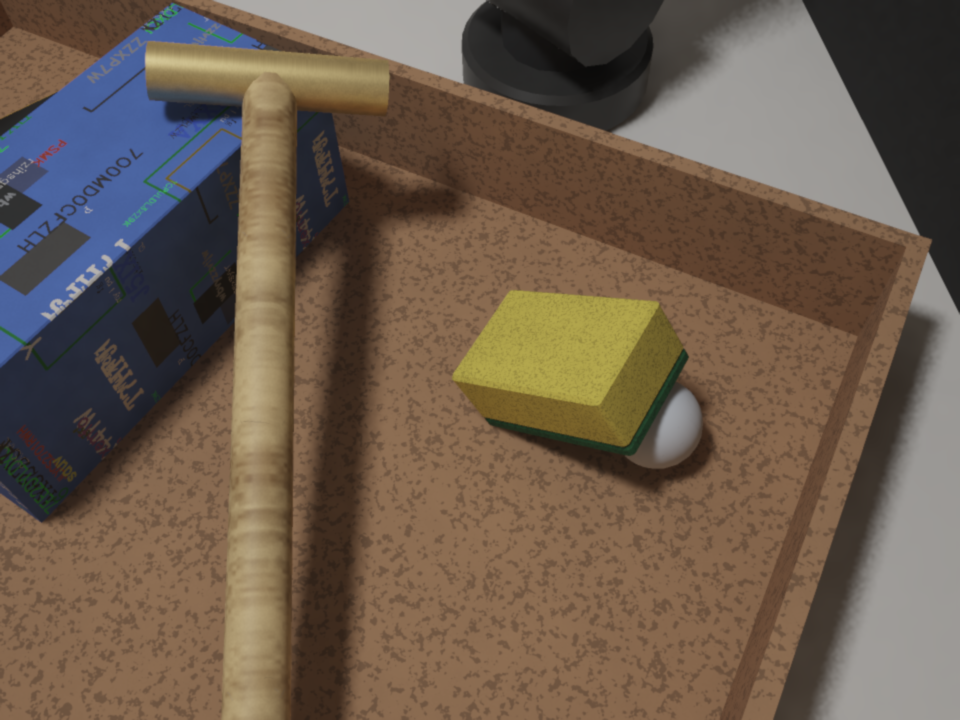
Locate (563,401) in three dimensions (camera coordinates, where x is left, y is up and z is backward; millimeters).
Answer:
(-35, -18, -402)

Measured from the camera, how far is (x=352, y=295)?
51.8cm

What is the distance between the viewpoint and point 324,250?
536 millimetres

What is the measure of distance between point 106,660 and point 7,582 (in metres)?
0.064

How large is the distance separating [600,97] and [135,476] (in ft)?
1.090

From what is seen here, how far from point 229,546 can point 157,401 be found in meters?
0.143

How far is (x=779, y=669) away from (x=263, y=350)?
9.10 inches

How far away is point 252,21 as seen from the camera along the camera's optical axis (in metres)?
0.536

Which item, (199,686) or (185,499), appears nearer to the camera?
(199,686)

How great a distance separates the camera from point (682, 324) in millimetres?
503

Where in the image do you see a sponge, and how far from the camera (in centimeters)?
(574, 368), 40.8 centimeters

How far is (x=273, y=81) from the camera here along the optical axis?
43.8 cm

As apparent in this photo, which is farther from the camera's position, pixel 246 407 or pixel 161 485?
pixel 161 485

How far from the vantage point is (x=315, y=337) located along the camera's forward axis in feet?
1.652

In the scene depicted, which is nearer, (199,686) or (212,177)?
(199,686)

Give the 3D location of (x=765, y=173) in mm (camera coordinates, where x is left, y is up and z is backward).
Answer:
(-170, 111, -566)

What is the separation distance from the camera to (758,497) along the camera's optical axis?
17.63 inches

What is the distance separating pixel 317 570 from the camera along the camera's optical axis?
432 mm
